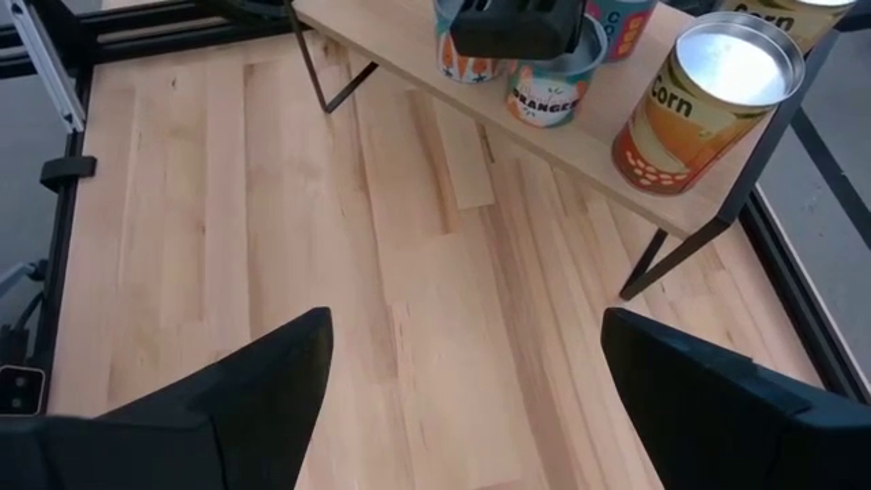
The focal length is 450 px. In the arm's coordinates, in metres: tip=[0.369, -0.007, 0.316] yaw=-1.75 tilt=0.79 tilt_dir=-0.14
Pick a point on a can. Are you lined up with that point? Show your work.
Can: at (732, 67)
Going straight down, the gripper lands at: (455, 419)
Offset right in the picture ~ 0.153 m
Offset up in the picture ~ 0.165 m
Picture right, in the arm's axes = (cos(yaw), sin(yaw)) = (cos(-1.75), sin(-1.75)) = (-0.178, -0.984)
Picture up, in the arm's axes = (-sin(yaw), cos(yaw)) = (0.984, -0.178)
Move = offset right * picture right + offset up * picture up = 0.153 * (-0.178, -0.984) + 0.165 * (0.984, -0.178) = (0.135, -0.180) m
Target = tip + move = (0.369, -0.007) + (0.135, -0.180) = (0.504, -0.187) m
Distance to move = sqrt(0.135**2 + (-0.180)**2) = 0.225 m
Lined up (within 0.02 m)? 0.225 >= 0.02, so no
